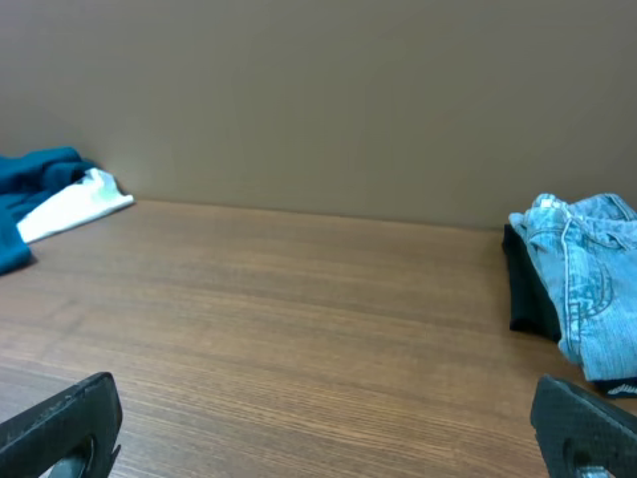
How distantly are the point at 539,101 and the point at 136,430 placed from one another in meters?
0.529

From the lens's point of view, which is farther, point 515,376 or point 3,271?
point 3,271

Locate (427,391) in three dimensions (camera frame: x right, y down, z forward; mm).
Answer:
(87, 120, 337)

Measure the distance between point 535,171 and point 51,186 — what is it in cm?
71.0

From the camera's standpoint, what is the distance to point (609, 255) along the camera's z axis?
1.288 ft

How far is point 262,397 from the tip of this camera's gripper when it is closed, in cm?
26.3

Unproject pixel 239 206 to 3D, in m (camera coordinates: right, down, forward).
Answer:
(-0.126, -0.052, 0.698)

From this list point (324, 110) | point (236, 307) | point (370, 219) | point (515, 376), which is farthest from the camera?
point (370, 219)

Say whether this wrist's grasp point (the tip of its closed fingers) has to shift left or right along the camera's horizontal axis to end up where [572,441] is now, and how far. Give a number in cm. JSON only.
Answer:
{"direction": "right", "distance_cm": 4.5}

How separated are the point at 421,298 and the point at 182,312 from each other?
248 mm

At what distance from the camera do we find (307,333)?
1.334ft

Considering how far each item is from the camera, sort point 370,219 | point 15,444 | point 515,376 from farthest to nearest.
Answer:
point 370,219 > point 515,376 > point 15,444

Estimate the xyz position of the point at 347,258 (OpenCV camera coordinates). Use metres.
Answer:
(0.036, 0.024, 0.535)

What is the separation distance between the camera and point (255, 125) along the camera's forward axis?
2.033ft

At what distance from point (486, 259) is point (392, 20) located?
1.006 ft

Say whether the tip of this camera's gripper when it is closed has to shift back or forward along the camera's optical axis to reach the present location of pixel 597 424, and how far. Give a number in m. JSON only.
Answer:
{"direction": "back", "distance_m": 0.023}

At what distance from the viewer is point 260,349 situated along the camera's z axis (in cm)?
39.0

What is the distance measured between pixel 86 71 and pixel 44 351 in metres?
0.448

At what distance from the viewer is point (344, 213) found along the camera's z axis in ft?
2.128

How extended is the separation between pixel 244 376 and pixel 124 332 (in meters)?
0.142

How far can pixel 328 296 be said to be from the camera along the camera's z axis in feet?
1.511

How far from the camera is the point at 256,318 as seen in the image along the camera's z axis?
0.431 metres

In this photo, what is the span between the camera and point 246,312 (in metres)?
0.442

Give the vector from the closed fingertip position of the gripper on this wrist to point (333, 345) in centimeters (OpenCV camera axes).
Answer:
(1.1, 6.2, 29.4)

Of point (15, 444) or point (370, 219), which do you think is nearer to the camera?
point (15, 444)

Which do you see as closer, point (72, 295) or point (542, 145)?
point (72, 295)

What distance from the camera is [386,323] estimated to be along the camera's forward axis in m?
0.416
